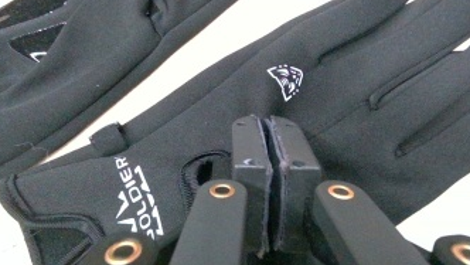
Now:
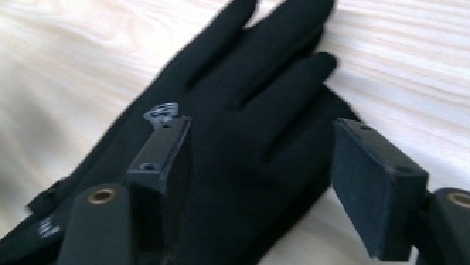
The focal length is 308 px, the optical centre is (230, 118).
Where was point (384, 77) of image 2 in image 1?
out of view
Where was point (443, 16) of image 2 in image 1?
out of view
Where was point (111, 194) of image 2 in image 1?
on the gripper
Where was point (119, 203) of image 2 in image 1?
on the gripper
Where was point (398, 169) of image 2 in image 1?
on the gripper
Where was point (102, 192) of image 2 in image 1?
on the gripper
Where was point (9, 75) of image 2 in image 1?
out of view
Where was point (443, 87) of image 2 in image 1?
out of view
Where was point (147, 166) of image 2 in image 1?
on the gripper
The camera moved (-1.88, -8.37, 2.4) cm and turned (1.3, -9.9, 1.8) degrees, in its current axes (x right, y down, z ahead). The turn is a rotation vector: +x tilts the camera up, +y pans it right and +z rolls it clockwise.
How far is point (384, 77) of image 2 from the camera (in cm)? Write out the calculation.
Match in image 1: out of view, so can't triangulate
Depth by eye ≈ 15.0 cm
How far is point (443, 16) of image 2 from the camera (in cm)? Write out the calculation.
Match in image 1: out of view, so can't triangulate
Depth by eye ≈ 15.5 cm
